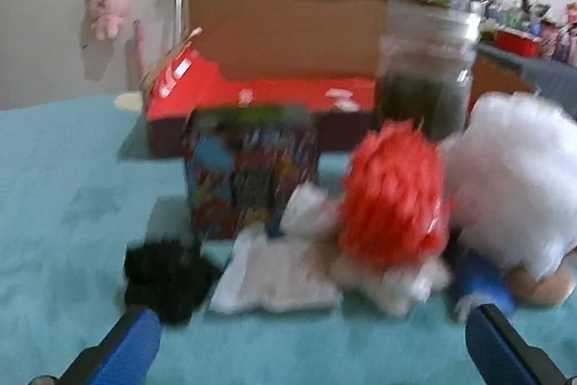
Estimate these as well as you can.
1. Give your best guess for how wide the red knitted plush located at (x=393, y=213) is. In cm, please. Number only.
4.0
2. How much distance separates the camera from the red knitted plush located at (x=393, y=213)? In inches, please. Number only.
5.3
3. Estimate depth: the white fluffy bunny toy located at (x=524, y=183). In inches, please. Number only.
5.5
